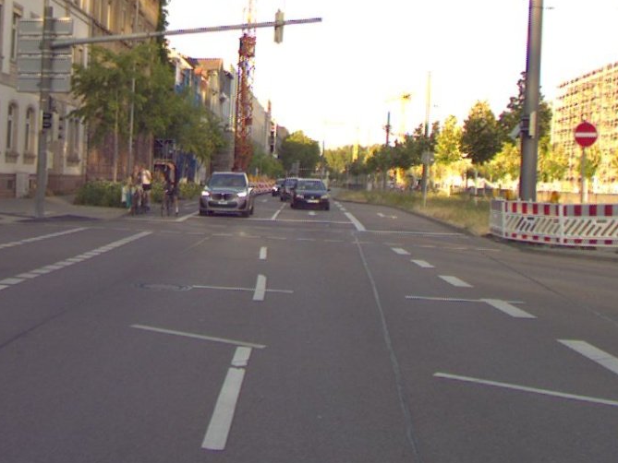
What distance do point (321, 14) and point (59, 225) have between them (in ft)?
29.1

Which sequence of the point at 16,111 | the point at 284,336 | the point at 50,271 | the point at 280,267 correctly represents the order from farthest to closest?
the point at 16,111 → the point at 280,267 → the point at 50,271 → the point at 284,336

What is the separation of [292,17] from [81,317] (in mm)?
17726

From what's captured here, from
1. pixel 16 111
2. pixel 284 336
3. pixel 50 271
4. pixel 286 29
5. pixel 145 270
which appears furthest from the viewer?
pixel 16 111

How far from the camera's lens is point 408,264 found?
16.5 metres

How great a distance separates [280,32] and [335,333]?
58.6 ft

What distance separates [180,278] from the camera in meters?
12.5

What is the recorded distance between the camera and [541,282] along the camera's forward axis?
1436cm

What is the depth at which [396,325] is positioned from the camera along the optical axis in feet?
31.0

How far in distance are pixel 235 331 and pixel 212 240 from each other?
1210 centimetres

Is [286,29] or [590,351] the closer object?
[590,351]

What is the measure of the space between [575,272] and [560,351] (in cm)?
857

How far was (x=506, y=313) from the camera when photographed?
10779 mm

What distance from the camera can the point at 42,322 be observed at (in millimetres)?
8392

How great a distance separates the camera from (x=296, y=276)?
13.6 meters

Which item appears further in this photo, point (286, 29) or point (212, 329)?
point (286, 29)

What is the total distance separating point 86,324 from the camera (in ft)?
27.6

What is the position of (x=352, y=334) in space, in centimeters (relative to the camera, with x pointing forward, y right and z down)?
(874, 36, 90)

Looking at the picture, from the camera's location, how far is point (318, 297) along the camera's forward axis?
11.3 m

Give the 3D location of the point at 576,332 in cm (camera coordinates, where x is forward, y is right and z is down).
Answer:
(968, 248, 92)

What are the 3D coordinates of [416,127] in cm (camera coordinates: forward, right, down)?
(7702, 819, -805)

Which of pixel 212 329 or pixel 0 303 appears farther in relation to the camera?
pixel 0 303

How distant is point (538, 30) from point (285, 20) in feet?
20.6
